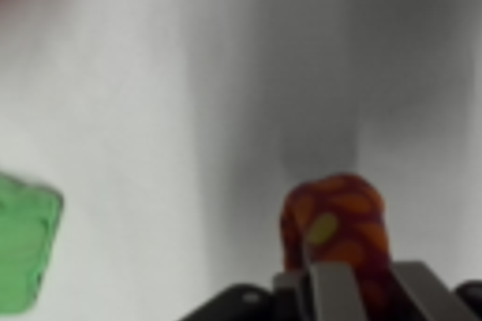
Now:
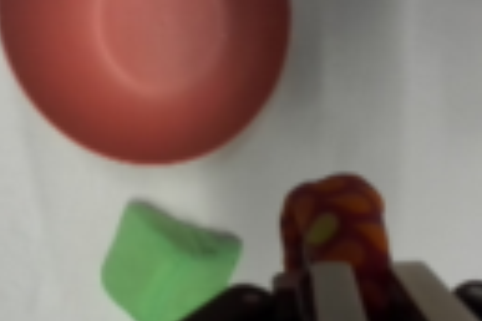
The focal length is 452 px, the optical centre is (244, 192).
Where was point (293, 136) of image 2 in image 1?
[120, 31]
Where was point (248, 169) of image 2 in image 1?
[58, 84]
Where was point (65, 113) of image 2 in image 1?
out of view
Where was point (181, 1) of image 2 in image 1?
out of view
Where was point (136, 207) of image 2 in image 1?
out of view
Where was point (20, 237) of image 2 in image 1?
out of view
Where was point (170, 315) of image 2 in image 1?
out of view
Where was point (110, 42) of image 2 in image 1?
out of view
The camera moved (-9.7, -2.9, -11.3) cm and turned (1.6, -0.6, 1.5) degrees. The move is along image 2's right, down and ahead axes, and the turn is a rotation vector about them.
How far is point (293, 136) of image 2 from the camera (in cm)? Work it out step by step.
Match in image 1: (120, 31)
Lens distortion: small
Corrected for the turn = (120, 31) rotated by (-1.6, 0.6, -1.5) degrees = (122, 49)
Disparity in x = 122 − 293 = -171 px
Pixels from centre = 122 − 244 = -122 px
Depth = (focal length × move right − pixels from centre × move ahead) ÷ disparity = (452 × (-9.7) − (-122) × (-11.3)) ÷ (-171) = (-4384.4 − 1378.6) ÷ (-171) = -5763 ÷ (-171) = 33.7 cm
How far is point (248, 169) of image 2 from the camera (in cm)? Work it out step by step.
Match in image 1: (58, 84)
Lens distortion: small
Corrected for the turn = (58, 84) rotated by (-1.6, 0.6, -1.5) degrees = (62, 102)
Disparity in x = 62 − 248 = -186 px
Pixels from centre = 62 − 244 = -182 px
Depth = (focal length × move right − pixels from centre × move ahead) ÷ disparity = (452 × (-9.7) − (-182) × (-11.3)) ÷ (-186) = (-4384.4 − 2056.6) ÷ (-186) = -6441 ÷ (-186) = 34.6 cm
